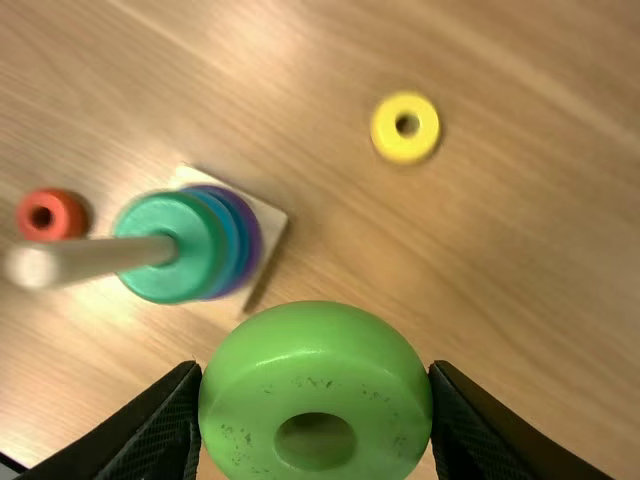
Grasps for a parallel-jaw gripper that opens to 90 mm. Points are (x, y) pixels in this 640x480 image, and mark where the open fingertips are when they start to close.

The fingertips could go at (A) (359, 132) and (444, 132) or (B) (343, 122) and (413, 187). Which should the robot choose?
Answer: A

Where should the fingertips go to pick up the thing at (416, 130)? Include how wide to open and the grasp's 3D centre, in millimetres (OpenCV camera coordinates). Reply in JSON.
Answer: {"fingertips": [[367, 98], [435, 165]], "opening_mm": 69, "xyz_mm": [63, -79, 280]}

